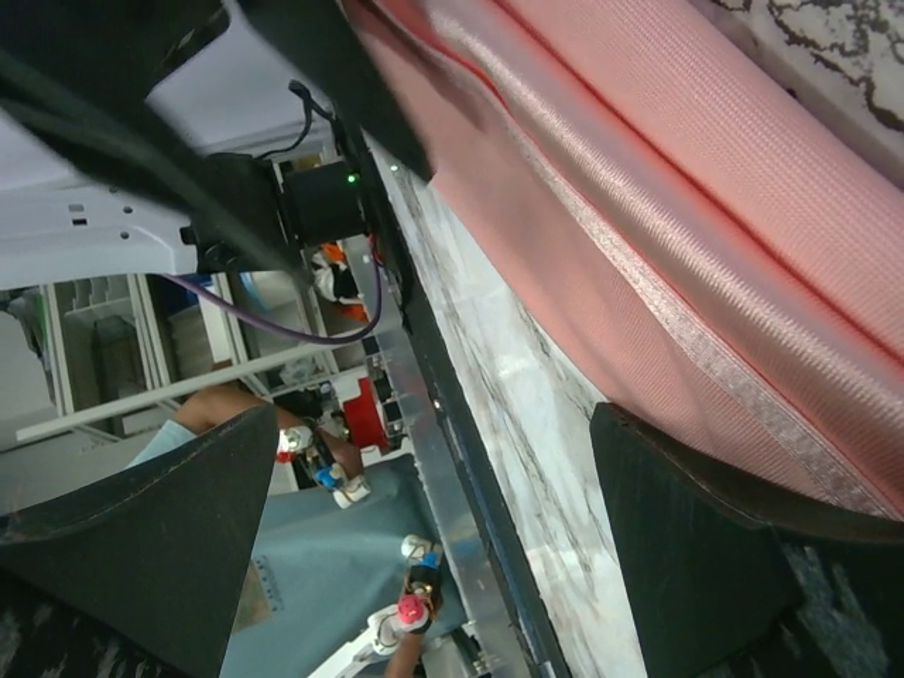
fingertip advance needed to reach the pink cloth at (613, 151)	0.8 cm
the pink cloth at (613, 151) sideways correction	3.4 cm to the right
